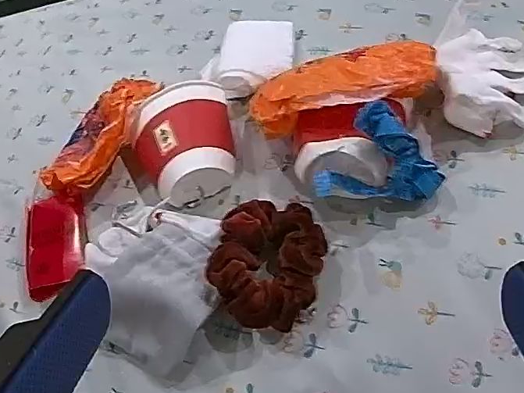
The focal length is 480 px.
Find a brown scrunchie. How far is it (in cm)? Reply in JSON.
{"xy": [284, 242], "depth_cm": 27.9}
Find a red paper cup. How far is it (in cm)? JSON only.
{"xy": [184, 144], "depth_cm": 33.1}
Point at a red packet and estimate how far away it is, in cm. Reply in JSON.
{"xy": [55, 225], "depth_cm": 33.6}
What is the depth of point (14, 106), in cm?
46.5
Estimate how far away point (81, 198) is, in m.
0.361
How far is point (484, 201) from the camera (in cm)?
30.0
